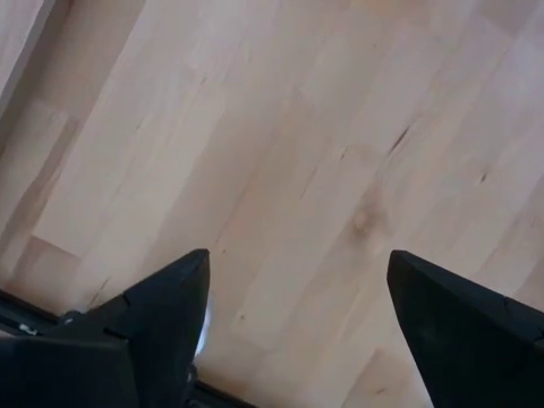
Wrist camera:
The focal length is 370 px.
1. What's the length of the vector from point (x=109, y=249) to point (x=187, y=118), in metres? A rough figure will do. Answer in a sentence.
Measured point to point, point (x=109, y=249) and point (x=187, y=118) are 0.13 m apart.
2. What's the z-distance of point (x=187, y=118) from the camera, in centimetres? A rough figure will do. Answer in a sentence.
The camera sees point (x=187, y=118) at a depth of 31 cm.
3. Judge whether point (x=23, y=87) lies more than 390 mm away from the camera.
No.
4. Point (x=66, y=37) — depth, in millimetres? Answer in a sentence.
Looking through the camera, point (x=66, y=37) is about 284 mm away.
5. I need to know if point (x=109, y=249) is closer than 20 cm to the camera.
No.
